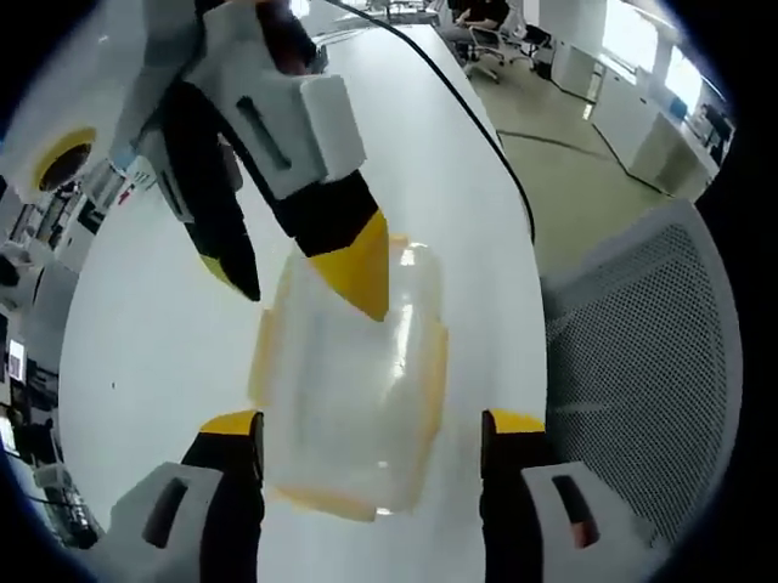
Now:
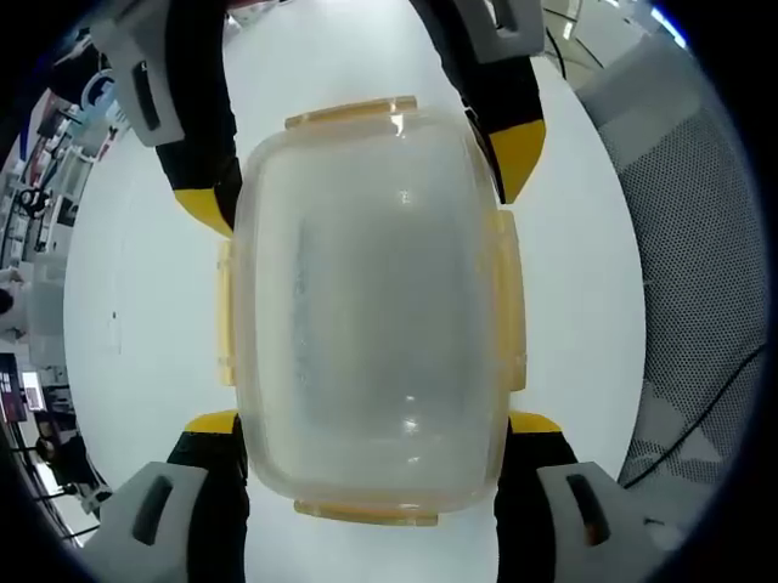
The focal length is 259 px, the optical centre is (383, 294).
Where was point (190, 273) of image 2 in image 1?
[175, 401]
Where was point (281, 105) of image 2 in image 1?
hidden
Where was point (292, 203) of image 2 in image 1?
hidden
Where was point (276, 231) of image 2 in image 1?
hidden
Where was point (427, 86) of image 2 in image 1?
hidden
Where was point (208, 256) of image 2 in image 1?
[188, 397]
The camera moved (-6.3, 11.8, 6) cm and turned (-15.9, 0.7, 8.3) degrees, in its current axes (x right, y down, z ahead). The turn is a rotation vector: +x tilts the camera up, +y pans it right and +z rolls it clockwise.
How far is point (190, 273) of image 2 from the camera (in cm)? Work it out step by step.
In image 1: (175, 401)
Lens distortion: too large to triangulate
Depth ≈ 18.4 cm
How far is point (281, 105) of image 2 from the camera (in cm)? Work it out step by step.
In image 1: hidden, so can't triangulate
Depth ≈ 18.8 cm
